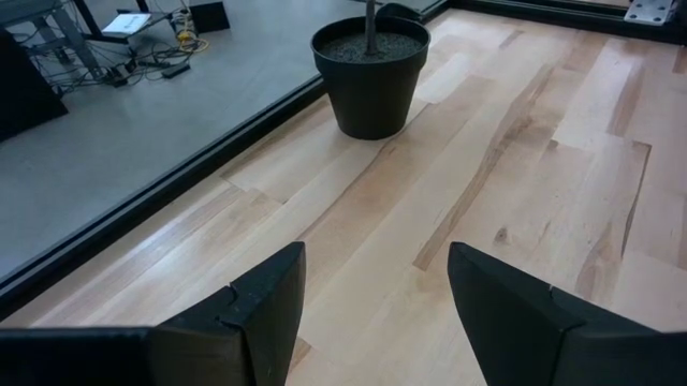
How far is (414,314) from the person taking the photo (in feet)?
0.815

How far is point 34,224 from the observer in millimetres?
1546

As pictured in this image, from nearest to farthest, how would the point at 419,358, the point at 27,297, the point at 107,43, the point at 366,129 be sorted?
1. the point at 419,358
2. the point at 27,297
3. the point at 366,129
4. the point at 107,43

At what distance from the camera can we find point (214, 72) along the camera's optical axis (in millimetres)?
2457

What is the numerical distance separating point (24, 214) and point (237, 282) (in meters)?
2.112

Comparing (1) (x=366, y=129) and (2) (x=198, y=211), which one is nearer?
(2) (x=198, y=211)

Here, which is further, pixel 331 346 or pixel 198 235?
pixel 198 235

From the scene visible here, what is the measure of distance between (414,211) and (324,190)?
3.52 inches

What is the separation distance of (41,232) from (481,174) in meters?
1.893

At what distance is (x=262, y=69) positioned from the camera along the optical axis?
2445 mm

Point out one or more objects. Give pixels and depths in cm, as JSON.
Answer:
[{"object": "plant pot", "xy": [371, 73], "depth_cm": 31.6}]

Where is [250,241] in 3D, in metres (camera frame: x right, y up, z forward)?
(-0.084, -0.040, 0.303)

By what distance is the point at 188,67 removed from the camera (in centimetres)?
254.2

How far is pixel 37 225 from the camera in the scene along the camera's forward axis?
60.64 inches

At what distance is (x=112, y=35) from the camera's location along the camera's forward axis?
267.8cm

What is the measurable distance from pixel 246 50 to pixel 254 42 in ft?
0.509

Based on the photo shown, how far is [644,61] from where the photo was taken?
1.559 feet

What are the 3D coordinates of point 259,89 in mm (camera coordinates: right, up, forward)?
(-566, 691, 2247)
